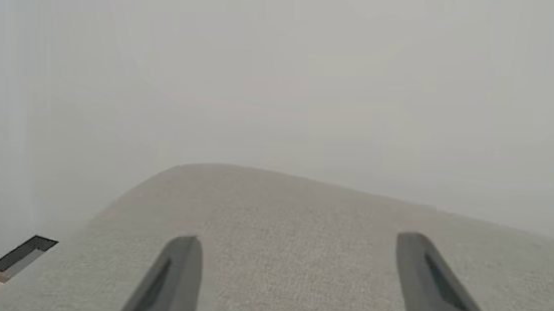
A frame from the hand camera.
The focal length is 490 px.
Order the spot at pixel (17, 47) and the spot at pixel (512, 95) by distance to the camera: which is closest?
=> spot at pixel (512, 95)
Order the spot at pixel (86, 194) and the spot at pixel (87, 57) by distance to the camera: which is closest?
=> spot at pixel (87, 57)
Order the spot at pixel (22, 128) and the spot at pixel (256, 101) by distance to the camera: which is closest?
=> spot at pixel (256, 101)
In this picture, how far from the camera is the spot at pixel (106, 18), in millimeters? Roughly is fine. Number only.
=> 679
